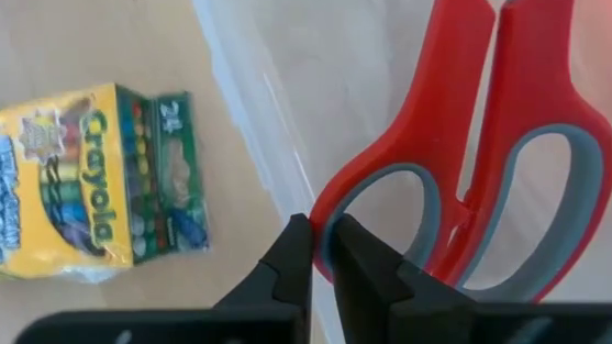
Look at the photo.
### I'd like the distance from the camera to the spot at pixel (508, 266).
13.9 cm

### camera to the spot at pixel (197, 48) distance pls
16.1 cm

### The spot at pixel (324, 324) or the spot at pixel (437, 173): which one is farther away from the camera?
the spot at pixel (324, 324)

### How far is the spot at pixel (18, 177) to the spot at pixel (437, 173)?
15.4 cm

### What is the depth value of the spot at pixel (302, 275)?
6.9 cm

### From where this photo was taken, how far away is the spot at pixel (275, 120)?
15.4 cm

### Depth to the spot at pixel (18, 177), please.
13.5 cm

